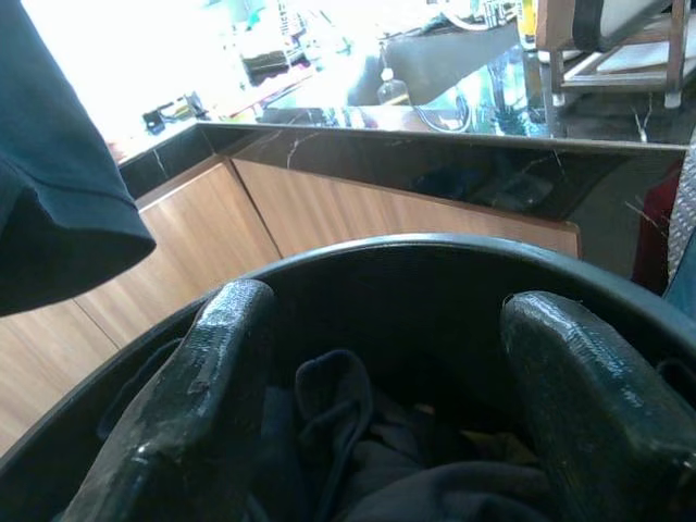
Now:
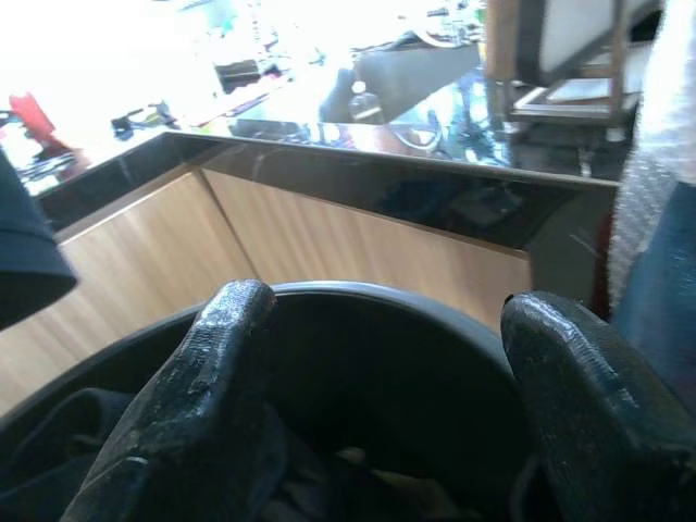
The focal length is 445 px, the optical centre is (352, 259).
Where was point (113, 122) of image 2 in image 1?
[144, 116]
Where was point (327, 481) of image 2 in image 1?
[410, 426]
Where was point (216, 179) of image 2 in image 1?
[247, 169]
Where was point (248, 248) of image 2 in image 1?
[278, 237]
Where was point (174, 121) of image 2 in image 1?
[205, 112]
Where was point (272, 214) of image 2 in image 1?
[304, 201]
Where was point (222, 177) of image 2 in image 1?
[253, 167]
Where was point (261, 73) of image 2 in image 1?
[289, 63]
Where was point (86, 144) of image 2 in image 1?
[119, 138]
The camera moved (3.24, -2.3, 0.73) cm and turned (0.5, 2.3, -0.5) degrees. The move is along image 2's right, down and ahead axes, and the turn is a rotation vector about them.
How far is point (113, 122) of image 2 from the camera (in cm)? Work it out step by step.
Match in image 1: (144, 116)
Lens distortion: small
With the camera's turn undone = (144, 116) rotated by (-0.5, -2.3, 0.5) degrees = (124, 116)
Disparity in x = 124 - 113 = 11 px
Pixels from centre = 124 - 352 = -228 px
Depth = (focal length × move right - pixels from centre × move ahead) / disparity = (445 × 3.24 - (-228) × 0.73) / 11 = (1441.8 - (-166.44)) / 11 = 1608.24 / 11 = 146.2 cm
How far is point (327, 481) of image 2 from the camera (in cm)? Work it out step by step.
Match in image 1: (410, 426)
Lens distortion: small
With the camera's turn undone = (410, 426) rotated by (-0.5, -2.3, 0.5) degrees = (391, 430)
Disparity in x = 391 - 327 = 64 px
Pixels from centre = 391 - 352 = 39 px
Depth = (focal length × move right - pixels from centre × move ahead) / disparity = (445 × 3.24 - 39 × 0.73) / 64 = (1441.8 - 28.47) / 64 = 1413.33 / 64 = 22.1 cm
